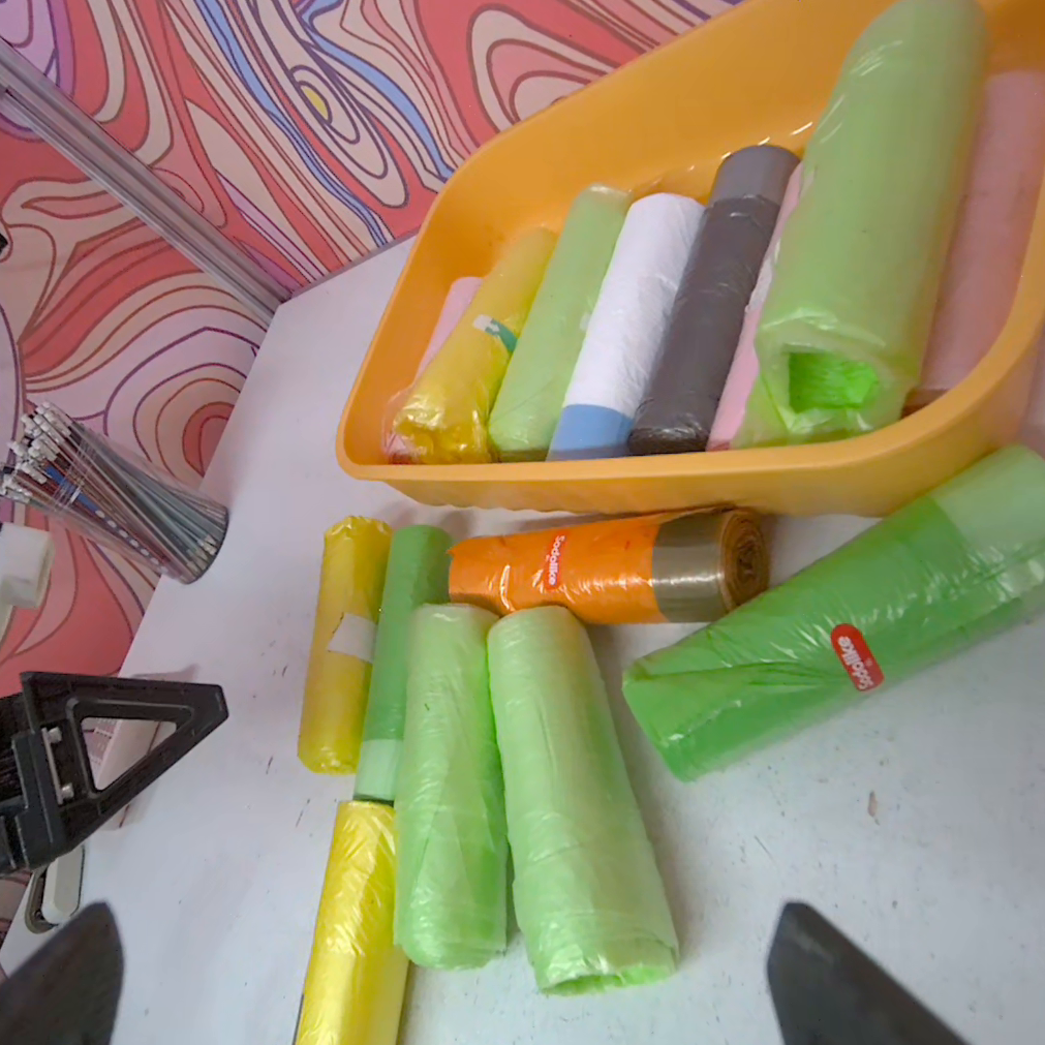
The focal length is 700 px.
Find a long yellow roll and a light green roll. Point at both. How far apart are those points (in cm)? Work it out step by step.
Long yellow roll: at (356, 976), depth ≈ 31.1 cm
Light green roll: at (452, 777), depth ≈ 30.6 cm
Difference in the image plane ≈ 9.5 cm
Depth difference = 31.1 - 30.6 = 0.5 cm
Straight-line distance = √(difference in the image plane² + depth difference²) = √(9.5² + 0.5²) = 9.5 cm
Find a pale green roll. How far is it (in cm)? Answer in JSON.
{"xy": [844, 326], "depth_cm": 21.4}
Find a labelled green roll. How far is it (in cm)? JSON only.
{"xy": [996, 545], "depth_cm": 20.9}
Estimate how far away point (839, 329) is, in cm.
21.4
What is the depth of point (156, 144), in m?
0.750
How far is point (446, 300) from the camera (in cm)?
48.6
